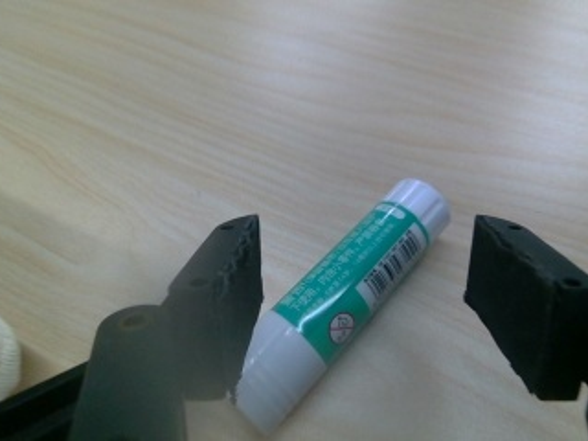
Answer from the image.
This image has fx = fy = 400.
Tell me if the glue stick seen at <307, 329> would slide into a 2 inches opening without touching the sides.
Yes.
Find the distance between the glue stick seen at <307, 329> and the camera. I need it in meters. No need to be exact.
0.12
